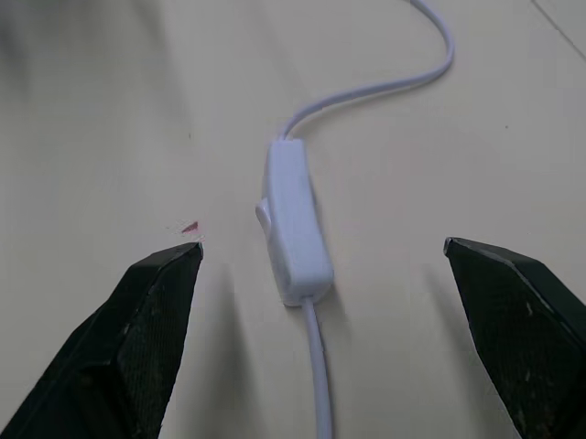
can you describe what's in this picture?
a white inline cord switch with its cable lies on a pale, slightly marked surface, with the two dark fingers of a gripper on either side.
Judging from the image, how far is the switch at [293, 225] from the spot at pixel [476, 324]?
approx. 2.4 in
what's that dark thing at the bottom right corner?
it's one of the gripper's fingers.
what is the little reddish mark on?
it's on the pale surface, to the left of the white switch.
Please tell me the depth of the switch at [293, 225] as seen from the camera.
approx. 4.8 in
